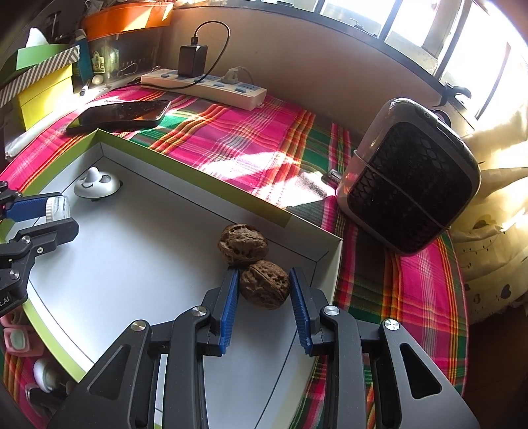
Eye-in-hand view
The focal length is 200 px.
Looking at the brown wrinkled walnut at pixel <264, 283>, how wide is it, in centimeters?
2.9 centimeters

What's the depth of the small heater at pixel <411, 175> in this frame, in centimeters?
12.6 centimeters

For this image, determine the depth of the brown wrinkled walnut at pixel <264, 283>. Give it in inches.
4.1 inches

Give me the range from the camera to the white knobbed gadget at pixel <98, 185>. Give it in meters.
0.116 meters

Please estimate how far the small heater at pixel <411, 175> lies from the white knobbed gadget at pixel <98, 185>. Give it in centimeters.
24.3 centimeters

